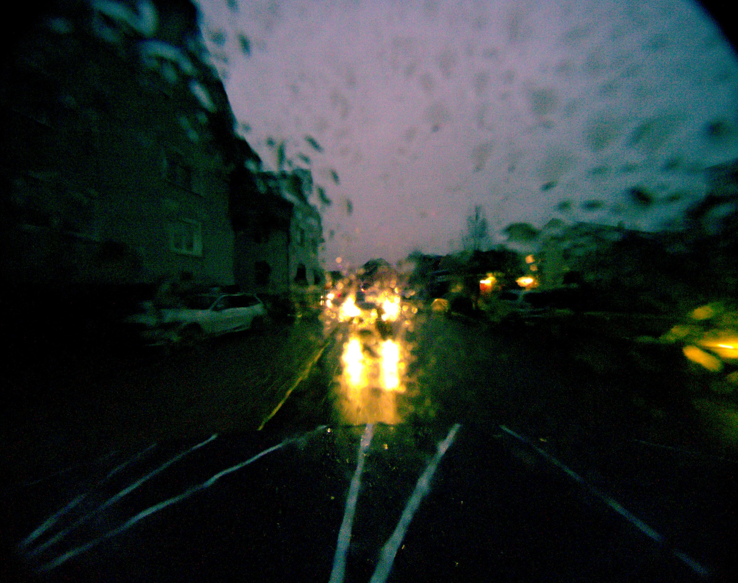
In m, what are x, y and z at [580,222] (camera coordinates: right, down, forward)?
(26.30, -8.96, 32.43)

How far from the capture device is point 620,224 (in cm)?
3446

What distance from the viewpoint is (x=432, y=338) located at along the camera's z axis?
363 inches

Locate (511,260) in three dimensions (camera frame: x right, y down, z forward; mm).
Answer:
(25013, -5938, 45857)

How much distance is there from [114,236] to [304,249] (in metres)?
13.3

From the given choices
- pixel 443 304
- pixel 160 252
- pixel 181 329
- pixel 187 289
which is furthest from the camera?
pixel 443 304

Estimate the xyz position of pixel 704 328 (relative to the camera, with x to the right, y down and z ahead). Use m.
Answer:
(5.66, 0.58, 4.39)

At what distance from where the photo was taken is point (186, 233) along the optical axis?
932 cm

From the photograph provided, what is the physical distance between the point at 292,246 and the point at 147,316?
11036 mm

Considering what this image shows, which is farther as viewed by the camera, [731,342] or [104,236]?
[104,236]

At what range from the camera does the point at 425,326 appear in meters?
12.2

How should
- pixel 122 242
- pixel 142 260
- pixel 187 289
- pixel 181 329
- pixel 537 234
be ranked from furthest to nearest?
1. pixel 537 234
2. pixel 187 289
3. pixel 142 260
4. pixel 122 242
5. pixel 181 329

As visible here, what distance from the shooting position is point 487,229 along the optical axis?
15375 mm

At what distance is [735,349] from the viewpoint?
4152mm

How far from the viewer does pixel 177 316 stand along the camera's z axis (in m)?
6.99

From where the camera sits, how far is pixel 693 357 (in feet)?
14.4

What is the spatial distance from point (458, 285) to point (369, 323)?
61.0 ft

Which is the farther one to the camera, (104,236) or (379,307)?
(379,307)

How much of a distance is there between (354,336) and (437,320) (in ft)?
22.6

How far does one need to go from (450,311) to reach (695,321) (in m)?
13.2

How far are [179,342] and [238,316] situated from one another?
215 cm

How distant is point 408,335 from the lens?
978 centimetres

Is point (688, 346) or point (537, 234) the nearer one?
point (688, 346)
